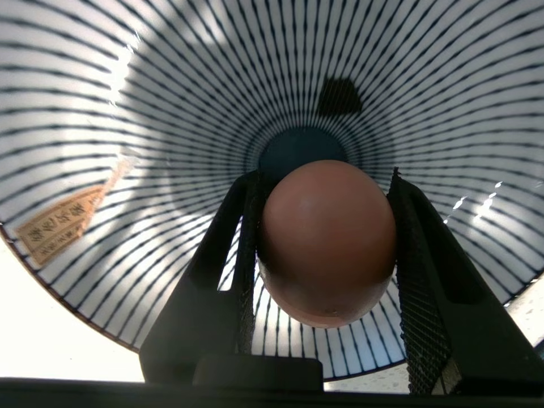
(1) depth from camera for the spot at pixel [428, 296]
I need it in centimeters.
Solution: 8 cm.
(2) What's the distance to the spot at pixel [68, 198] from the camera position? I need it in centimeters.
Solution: 14 cm.
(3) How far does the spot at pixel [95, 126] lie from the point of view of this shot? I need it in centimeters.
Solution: 13 cm.
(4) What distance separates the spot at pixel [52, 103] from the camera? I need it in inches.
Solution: 5 in.
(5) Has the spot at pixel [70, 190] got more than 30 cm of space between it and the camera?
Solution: No.
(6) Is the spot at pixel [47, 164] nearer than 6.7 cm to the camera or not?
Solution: No.
